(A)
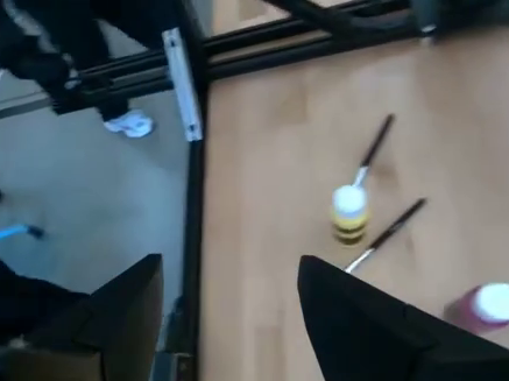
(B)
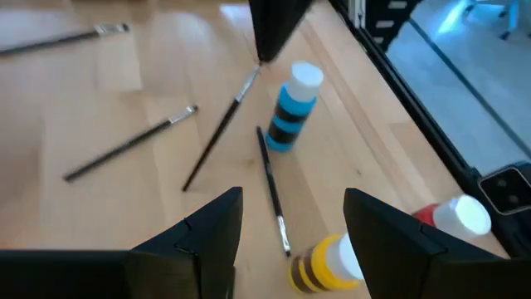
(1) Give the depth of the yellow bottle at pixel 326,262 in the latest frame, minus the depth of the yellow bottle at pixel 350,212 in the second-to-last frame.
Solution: -17.8 cm
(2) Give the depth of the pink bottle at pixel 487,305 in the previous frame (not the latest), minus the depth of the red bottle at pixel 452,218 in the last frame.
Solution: 9.4 cm
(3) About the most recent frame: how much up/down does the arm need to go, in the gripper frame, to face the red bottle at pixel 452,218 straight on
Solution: down by 4.9 cm
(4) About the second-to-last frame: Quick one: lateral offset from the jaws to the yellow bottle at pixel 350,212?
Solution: right by 12.5 cm
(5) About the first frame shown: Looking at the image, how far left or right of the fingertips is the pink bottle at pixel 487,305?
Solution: right by 20.1 cm
